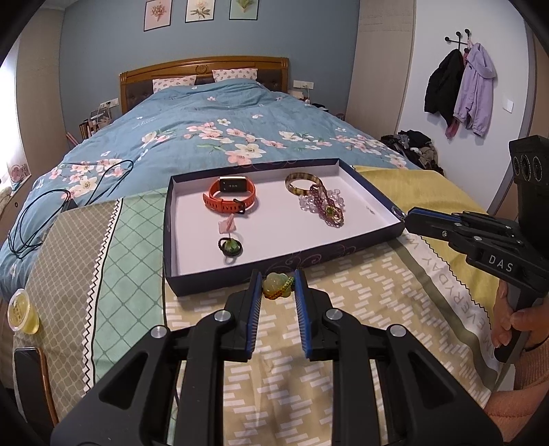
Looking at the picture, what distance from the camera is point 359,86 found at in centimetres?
200.8

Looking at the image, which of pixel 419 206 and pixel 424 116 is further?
pixel 424 116

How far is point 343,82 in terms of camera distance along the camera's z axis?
2.131m

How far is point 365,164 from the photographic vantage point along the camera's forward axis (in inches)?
25.49

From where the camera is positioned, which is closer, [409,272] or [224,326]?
[224,326]

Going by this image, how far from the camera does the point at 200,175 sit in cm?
29.9

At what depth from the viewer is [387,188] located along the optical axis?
0.367 m

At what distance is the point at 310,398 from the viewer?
11.6cm

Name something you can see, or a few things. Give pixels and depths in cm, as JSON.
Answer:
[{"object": "green pendant", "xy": [274, 284], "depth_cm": 12.1}, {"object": "tray", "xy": [371, 237], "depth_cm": 22.9}]

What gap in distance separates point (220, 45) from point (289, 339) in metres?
2.399

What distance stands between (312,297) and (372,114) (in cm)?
245.7

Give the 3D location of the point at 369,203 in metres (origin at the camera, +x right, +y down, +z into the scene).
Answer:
(0.149, -0.029, 0.318)

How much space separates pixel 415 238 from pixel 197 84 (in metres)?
2.135

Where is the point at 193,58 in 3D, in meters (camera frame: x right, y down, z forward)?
(-0.833, -1.620, 1.515)

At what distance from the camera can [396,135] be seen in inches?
59.27

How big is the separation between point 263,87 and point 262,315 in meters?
1.988

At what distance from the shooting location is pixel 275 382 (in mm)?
126

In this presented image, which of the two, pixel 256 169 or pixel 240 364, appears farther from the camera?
pixel 256 169
